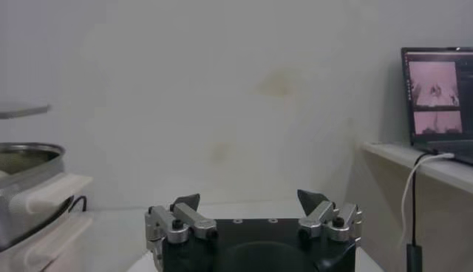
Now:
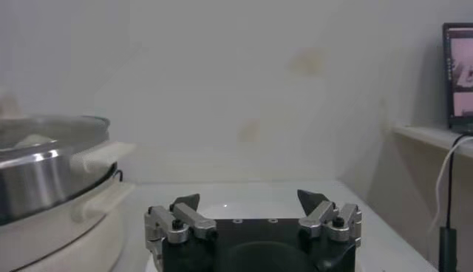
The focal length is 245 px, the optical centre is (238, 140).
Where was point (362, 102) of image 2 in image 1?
[331, 121]
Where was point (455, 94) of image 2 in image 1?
[415, 113]
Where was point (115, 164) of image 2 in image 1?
[71, 198]
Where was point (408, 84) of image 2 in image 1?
[373, 103]
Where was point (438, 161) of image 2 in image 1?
[403, 178]
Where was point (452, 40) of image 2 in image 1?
[410, 63]
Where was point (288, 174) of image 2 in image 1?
[262, 194]
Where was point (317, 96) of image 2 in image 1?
[288, 115]
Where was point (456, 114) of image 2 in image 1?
[417, 132]
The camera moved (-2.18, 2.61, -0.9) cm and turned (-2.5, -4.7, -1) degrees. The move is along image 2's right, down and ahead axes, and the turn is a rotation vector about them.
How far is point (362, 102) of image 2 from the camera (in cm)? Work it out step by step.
In image 1: (331, 121)
Lens distortion: small
With the camera's turn undone = (331, 121) rotated by (2.5, 4.7, 1) degrees = (356, 111)
Disparity in y = 111 − 102 = 9 px, too small to triangulate
Estimated depth ≈ 66.5 cm
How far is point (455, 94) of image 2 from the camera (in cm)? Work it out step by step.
In image 1: (415, 113)
Lens distortion: small
With the camera's turn undone = (415, 113) rotated by (2.5, 4.7, 1) degrees = (449, 103)
Disparity in y = 103 − 94 = 9 px, too small to triangulate
Estimated depth ≈ 60.2 cm
